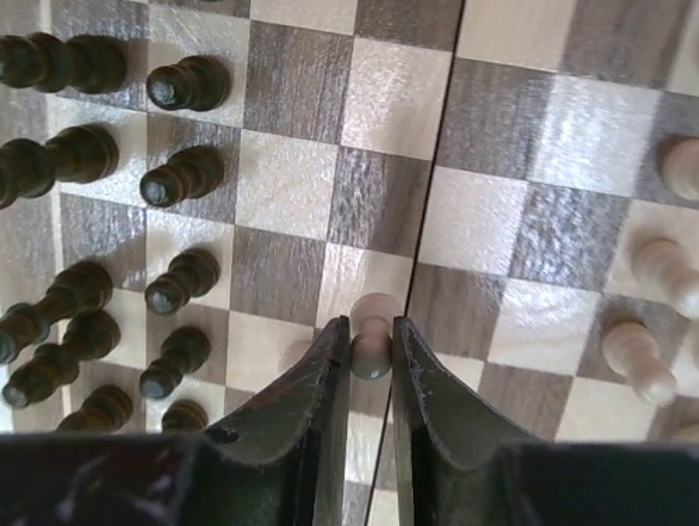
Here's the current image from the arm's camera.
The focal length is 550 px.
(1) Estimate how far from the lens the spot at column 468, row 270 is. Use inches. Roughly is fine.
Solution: Roughly 7 inches.
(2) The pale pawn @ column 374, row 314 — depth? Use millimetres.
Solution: The pale pawn @ column 374, row 314 sits about 155 millimetres away.
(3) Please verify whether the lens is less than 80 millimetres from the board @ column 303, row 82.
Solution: No
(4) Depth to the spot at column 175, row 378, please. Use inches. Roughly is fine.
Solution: 7 inches from the camera.
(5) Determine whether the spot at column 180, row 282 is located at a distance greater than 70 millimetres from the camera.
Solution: Yes
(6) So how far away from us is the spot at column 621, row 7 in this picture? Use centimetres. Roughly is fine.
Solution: It's roughly 14 centimetres from the lens.
